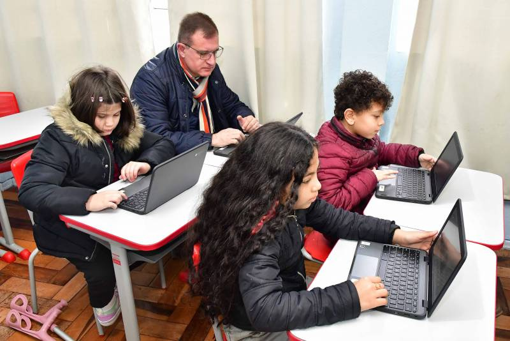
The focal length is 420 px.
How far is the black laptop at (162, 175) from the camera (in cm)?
151.3
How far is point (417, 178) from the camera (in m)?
1.625
